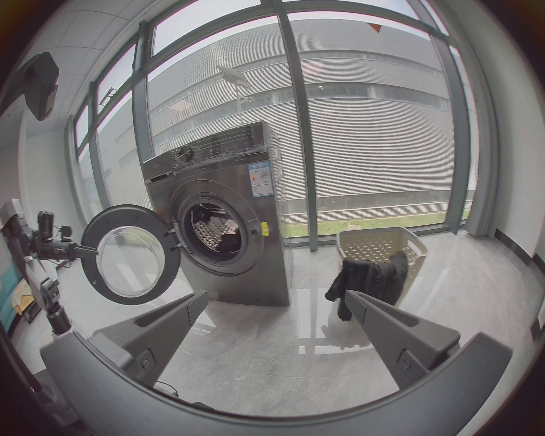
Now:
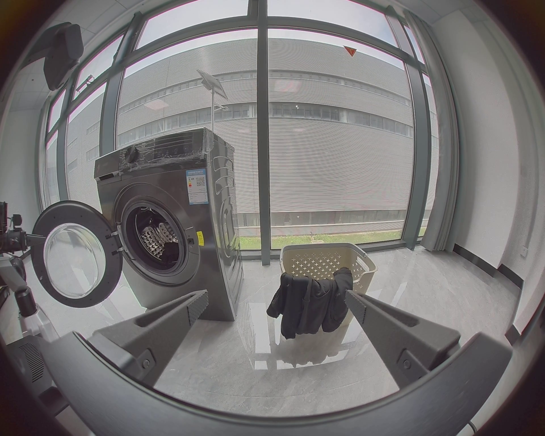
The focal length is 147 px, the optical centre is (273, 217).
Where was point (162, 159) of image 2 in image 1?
[222, 155]
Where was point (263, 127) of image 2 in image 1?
[304, 112]
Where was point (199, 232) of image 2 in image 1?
[264, 223]
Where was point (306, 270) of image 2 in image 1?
[359, 255]
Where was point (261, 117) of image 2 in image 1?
[300, 102]
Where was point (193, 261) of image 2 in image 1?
[256, 250]
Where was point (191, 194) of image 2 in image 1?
[255, 187]
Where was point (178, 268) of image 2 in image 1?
[239, 258]
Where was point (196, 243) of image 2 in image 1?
[259, 233]
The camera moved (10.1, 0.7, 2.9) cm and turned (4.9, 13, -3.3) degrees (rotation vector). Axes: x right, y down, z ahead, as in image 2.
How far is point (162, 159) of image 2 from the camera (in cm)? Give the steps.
In image 1: (222, 155)
Lens distortion: too large to triangulate
Depth ≈ 38.8 cm
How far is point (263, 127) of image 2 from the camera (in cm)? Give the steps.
In image 1: (304, 112)
Lens distortion: too large to triangulate
Depth ≈ 84.8 cm
